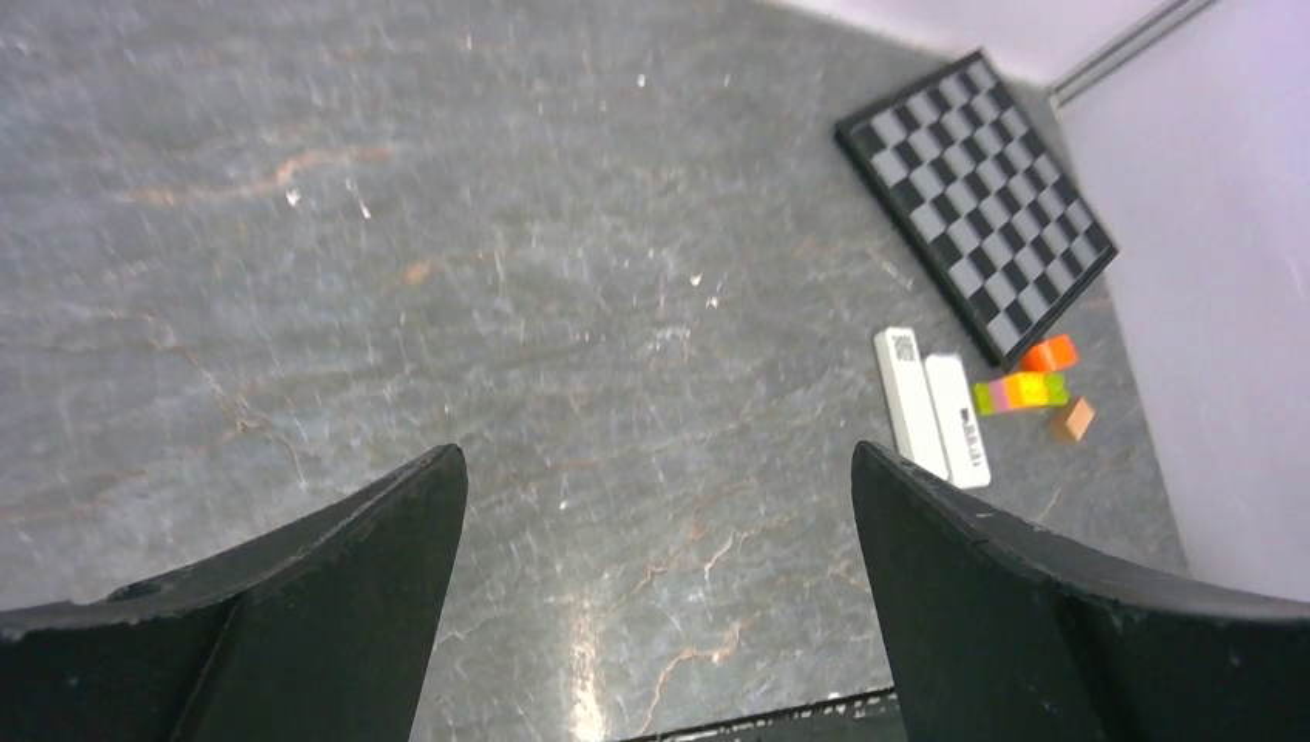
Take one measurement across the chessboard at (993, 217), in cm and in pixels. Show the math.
Physical span ≈ 30.8 cm
Opposite edges: (905, 90), (1060, 314)
Span in pixels = √((1060 - 905)² + (314 - 90)²) = 272 px
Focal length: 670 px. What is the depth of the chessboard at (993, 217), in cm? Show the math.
Distance = focal length × physical span / span in pixels = 670 × 30.8 / 272 = 75.9 cm
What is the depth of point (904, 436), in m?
0.62
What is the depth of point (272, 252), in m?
0.45
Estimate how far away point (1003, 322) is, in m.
0.71
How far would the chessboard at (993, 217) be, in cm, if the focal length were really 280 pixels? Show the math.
Distance = focal length × physical span / span in pixels = 280 × 30.8 / 272 = 31.7 cm
